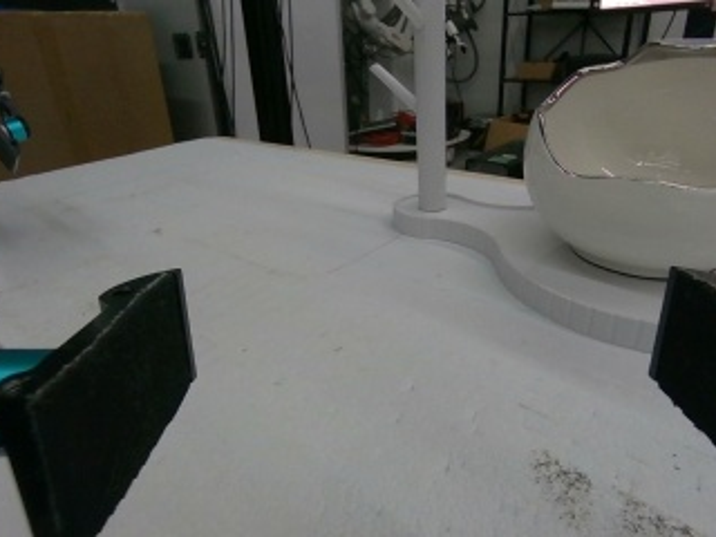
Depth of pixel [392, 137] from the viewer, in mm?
3141 millimetres
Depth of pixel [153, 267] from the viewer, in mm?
320 millimetres
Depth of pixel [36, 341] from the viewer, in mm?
247 millimetres
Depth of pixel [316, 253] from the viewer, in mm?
323 millimetres
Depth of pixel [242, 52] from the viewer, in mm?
1472 millimetres
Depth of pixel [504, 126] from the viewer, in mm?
2474 millimetres
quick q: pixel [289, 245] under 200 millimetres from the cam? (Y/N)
N
